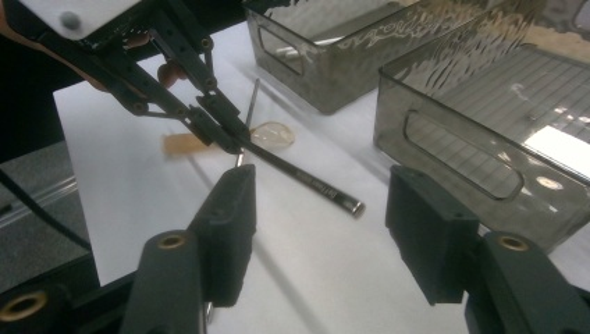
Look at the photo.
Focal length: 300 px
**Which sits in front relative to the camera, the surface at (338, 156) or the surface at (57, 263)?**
the surface at (338, 156)

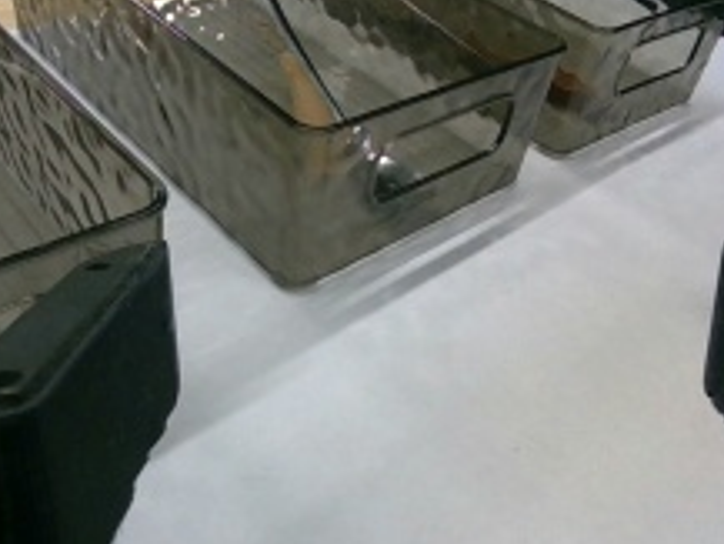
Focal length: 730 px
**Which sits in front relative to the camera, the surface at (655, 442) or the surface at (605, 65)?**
the surface at (655, 442)

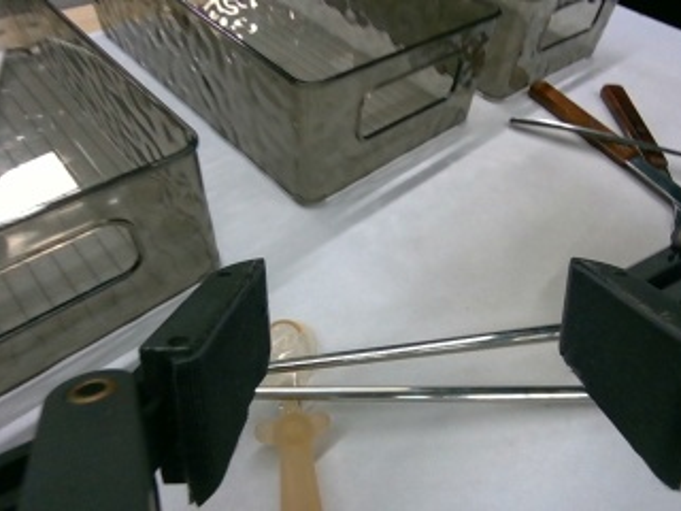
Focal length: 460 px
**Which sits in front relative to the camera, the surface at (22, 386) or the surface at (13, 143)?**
the surface at (22, 386)

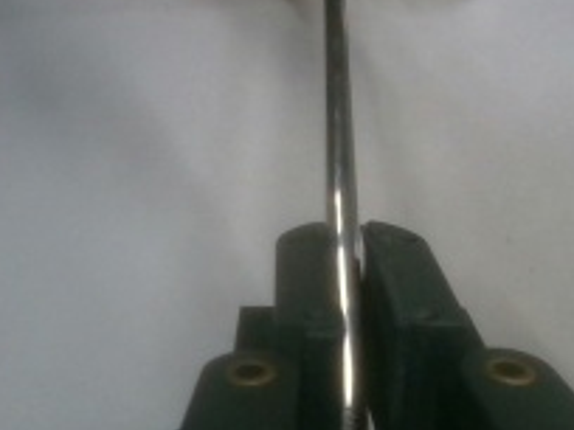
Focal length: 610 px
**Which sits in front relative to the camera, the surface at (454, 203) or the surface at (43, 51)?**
the surface at (454, 203)

